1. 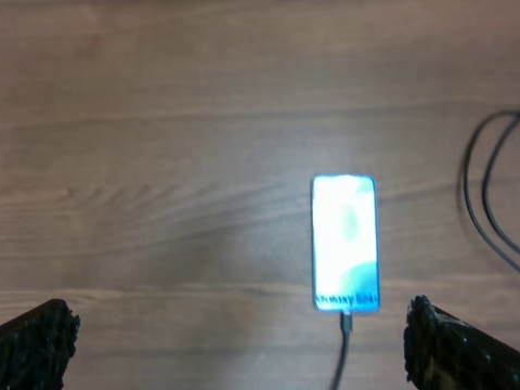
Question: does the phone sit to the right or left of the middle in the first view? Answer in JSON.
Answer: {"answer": "right"}

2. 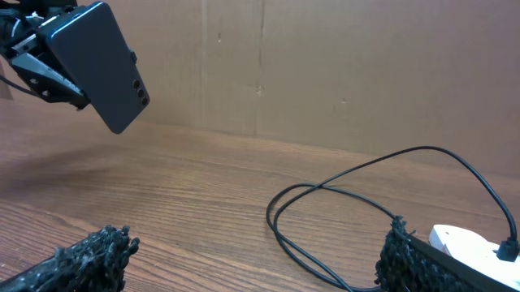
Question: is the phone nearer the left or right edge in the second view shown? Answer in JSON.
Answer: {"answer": "left"}

